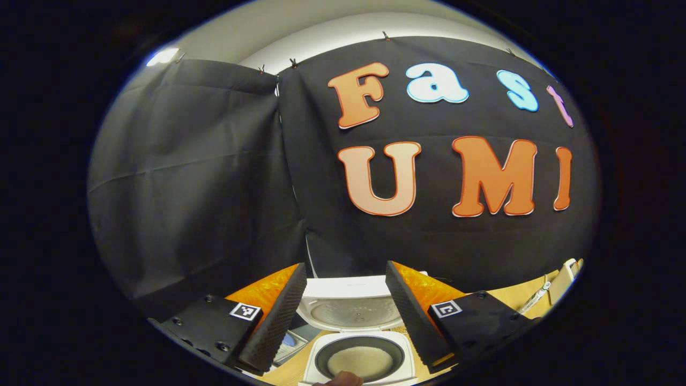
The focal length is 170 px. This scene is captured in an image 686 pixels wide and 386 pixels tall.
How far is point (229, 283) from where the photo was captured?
46.5 cm

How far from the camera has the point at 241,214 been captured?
0.587 meters

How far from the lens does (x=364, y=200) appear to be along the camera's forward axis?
69.5 centimetres

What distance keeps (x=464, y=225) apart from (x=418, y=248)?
204 millimetres

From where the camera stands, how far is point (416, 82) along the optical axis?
1.474ft

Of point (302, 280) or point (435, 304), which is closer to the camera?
point (435, 304)

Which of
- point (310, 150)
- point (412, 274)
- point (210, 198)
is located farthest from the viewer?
point (310, 150)

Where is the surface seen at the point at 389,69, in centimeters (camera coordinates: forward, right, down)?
(49.3, 18.9, -57.8)

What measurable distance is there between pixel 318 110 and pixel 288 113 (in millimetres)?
203

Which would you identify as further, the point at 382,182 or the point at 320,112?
the point at 320,112

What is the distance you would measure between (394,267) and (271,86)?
1186 mm

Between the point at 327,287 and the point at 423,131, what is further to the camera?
the point at 423,131

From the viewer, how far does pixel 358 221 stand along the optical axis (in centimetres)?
74.5

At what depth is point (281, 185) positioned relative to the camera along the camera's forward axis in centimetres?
81.8

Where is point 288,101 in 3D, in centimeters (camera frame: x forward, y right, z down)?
(82.0, -31.5, -61.7)

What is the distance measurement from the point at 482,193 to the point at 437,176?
17.2 cm

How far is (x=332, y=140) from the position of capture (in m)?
0.741

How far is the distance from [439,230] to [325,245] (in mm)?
598

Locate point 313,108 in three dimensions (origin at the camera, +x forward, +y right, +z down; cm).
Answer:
(78.1, -15.3, -51.9)

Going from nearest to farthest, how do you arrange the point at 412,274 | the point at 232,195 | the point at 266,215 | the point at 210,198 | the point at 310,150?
the point at 412,274
the point at 210,198
the point at 232,195
the point at 266,215
the point at 310,150

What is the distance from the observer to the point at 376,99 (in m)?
0.562

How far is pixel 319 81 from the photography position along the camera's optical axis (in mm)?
698

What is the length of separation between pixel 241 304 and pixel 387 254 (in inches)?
27.23
